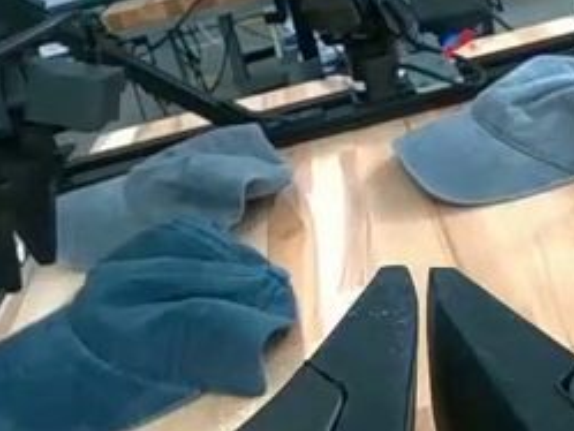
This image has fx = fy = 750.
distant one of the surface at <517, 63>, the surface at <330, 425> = surface at <517, 63>
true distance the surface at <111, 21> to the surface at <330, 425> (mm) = 1875
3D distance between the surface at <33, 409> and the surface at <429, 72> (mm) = 502
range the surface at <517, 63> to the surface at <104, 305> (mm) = 521
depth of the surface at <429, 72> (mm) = 776
